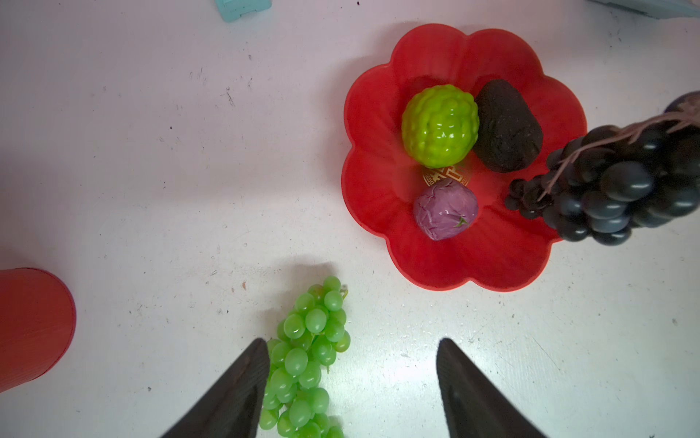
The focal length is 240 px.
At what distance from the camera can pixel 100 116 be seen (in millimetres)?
273

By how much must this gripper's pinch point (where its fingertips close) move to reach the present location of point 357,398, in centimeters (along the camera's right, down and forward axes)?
(0.7, 13.1, 16.4)

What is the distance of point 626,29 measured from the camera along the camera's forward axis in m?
0.318

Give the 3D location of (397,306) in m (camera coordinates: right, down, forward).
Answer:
(0.052, 0.094, 0.271)

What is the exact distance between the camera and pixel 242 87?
11.19 inches

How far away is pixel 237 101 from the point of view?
0.282m

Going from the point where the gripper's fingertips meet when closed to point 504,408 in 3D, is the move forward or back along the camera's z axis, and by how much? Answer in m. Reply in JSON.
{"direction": "back", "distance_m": 0.033}

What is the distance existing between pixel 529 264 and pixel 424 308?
11.1cm

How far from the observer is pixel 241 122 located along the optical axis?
28.0 centimetres

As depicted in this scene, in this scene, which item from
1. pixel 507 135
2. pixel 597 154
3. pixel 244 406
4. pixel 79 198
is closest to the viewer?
pixel 244 406

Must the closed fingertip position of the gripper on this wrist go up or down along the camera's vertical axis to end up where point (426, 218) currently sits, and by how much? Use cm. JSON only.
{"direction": "up", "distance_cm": 4.8}

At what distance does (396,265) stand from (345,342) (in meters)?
0.083

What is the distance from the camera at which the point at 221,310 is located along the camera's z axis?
26.1 cm

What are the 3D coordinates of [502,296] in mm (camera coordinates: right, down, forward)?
(173, 86, 278)

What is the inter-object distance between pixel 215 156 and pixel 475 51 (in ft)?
1.000

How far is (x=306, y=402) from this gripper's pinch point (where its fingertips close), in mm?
165

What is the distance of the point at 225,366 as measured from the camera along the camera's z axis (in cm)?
25.6

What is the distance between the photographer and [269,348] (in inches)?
8.96

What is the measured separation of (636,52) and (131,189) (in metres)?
0.634

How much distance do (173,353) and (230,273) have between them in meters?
0.094

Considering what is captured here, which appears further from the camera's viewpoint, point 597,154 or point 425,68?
point 425,68

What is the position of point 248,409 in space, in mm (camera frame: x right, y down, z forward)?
(-34, 60, 80)

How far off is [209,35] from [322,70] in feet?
0.453

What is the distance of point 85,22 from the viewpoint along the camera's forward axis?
282 mm

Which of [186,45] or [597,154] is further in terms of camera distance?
[186,45]

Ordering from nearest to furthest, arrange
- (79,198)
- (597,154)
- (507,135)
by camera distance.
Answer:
(597,154)
(507,135)
(79,198)

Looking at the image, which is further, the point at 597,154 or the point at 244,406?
the point at 597,154
